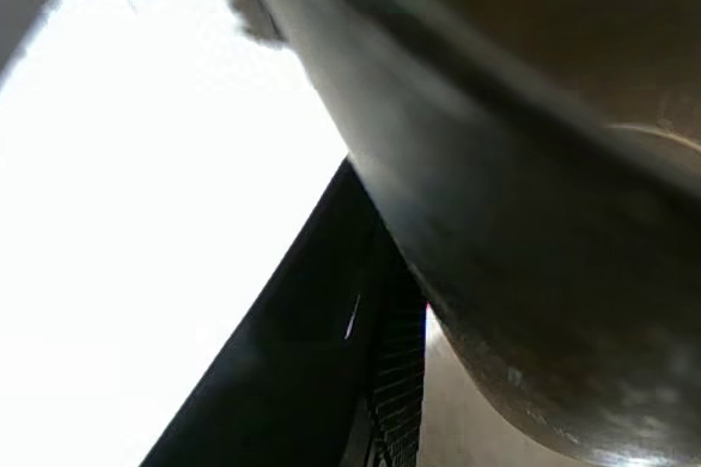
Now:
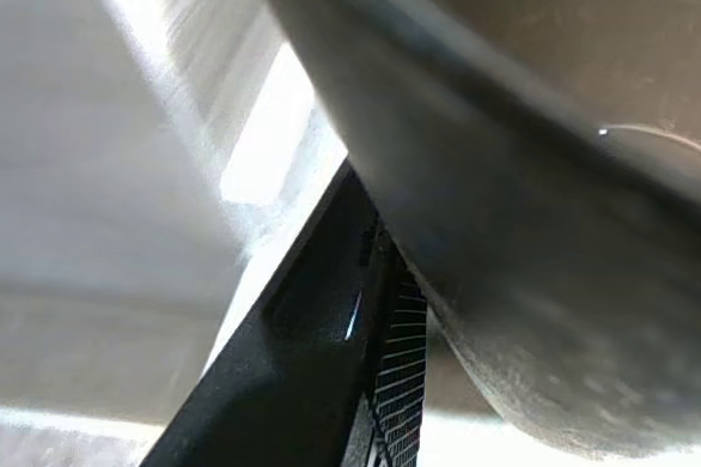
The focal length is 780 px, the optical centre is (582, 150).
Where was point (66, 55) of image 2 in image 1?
out of view
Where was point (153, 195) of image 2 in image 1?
out of view
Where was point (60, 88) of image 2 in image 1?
out of view
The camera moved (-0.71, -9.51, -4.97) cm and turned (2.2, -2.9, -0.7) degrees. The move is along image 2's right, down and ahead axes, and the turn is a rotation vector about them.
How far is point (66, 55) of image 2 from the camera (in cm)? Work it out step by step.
Match in image 1: out of view, so can't triangulate
Estimated depth ~ 20.3 cm
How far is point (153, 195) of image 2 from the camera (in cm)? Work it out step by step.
Match in image 1: out of view, so can't triangulate
Estimated depth ~ 25.0 cm
